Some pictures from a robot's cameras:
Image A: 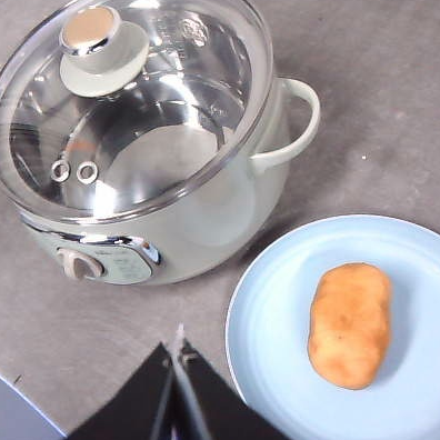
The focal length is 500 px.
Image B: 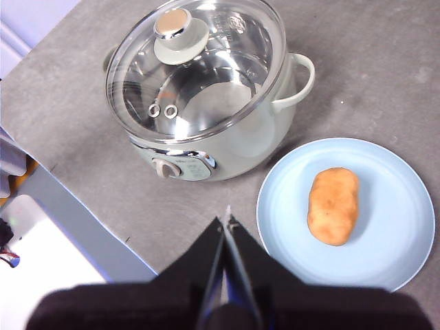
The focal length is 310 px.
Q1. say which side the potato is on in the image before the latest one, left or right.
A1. Right.

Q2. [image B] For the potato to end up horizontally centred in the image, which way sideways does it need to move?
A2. Left.

